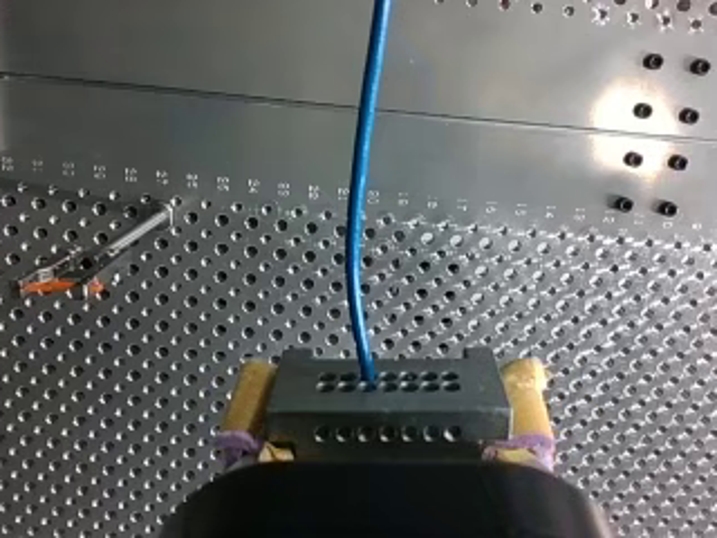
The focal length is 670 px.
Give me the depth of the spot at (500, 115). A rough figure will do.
434 mm.

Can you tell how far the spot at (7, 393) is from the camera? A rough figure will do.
The spot at (7, 393) sits about 496 mm away.

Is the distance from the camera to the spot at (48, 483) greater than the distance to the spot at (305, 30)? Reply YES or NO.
YES.

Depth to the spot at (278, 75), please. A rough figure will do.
I'd say 430 mm.

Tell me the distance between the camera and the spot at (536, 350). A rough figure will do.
About 480 mm from the camera.

